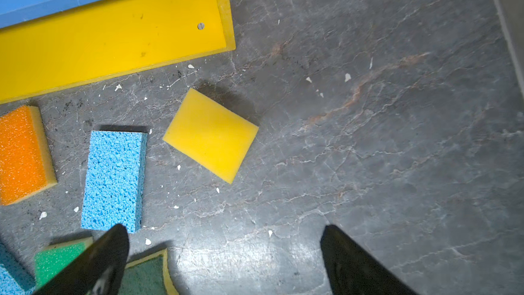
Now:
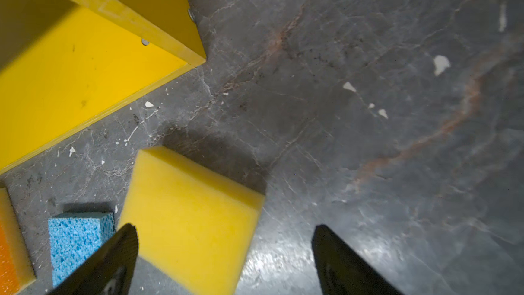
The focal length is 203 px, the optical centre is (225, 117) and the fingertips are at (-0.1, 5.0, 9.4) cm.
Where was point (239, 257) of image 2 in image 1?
[242, 154]
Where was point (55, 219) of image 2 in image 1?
[98, 131]
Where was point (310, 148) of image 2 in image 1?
[285, 107]
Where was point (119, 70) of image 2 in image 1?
[177, 39]
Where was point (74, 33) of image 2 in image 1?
[145, 7]
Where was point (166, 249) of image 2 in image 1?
[199, 146]
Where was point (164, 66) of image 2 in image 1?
[211, 44]
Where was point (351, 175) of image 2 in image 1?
[303, 123]
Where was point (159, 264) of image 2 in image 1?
[192, 155]
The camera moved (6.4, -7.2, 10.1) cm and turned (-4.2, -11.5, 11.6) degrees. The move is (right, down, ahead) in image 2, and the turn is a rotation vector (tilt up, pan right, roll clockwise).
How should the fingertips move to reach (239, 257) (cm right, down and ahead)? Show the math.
Match in image 1: (242, 154)
Lens distortion: small
Without the rotation = (242, 154) rotated by (4.2, 11.5, -11.6) degrees = (290, 132)
Parallax in y = 132 - 257 = -125 px
Pixels from centre = 132 - 117 = 15 px
Depth = (focal length * move down - pixels from centre * move ahead) / parallax = (203 * (-7.2) - 15 * 10.1) / (-125) = (-1461.6 - 151.5) / (-125) = -1613.1 / (-125) = 12.9 cm
Right of the camera: about 0.9 cm
Down from the camera: about 8.3 cm
From the fingertips = (right, down, depth) - fingertips = (0.9, 8.3, 12.9) - (-0.1, 5.0, 9.4) = (1.0, 3.3, 3.5) cm
If I closed now, would that point be between the fingertips? no
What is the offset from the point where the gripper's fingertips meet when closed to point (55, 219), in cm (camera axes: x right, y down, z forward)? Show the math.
Match in image 1: (98, 131)
Lens distortion: small
Without the rotation = (98, 131) rotated by (4.2, 11.5, -11.6) degrees = (153, 134)
Parallax in x = 153 - 55 = 98 px
Pixels from centre = 153 - 225 = -72 px
Depth = (focal length * move right - pixels from centre * move ahead) / parallax = (203 * 6.4 - (-72) * 10.1) / 98 = (1299.2 - (-727.2)) / 98 = 2026.4 / 98 = 20.7 cm
Right of the camera: about -17.4 cm
Down from the camera: about 9.8 cm
From the fingertips = (right, down, depth) - fingertips = (-17.4, 9.8, 20.7) - (-0.1, 5.0, 9.4) = (-17.3, 4.8, 11.3) cm
If I closed now, would that point be between the fingertips? no
